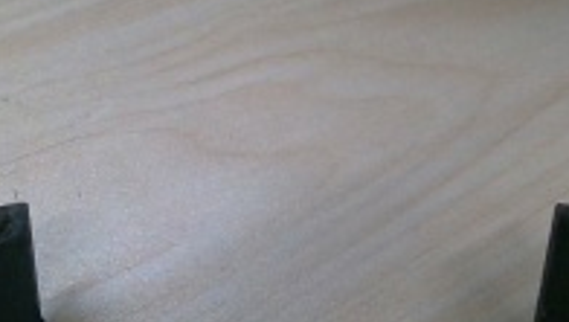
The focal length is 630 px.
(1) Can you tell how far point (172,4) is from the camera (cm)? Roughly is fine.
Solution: 14 centimeters.
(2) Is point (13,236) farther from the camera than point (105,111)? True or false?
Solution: False.
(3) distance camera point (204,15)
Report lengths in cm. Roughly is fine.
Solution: 14 centimeters.
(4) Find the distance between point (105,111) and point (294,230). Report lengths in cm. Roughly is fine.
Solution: 4 centimeters.
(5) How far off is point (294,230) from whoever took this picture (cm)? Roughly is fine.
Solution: 11 centimeters.
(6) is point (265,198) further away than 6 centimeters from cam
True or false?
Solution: True.
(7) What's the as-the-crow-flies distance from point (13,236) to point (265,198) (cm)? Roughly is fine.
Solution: 5 centimeters.
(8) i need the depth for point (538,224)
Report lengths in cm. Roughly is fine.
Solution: 12 centimeters.
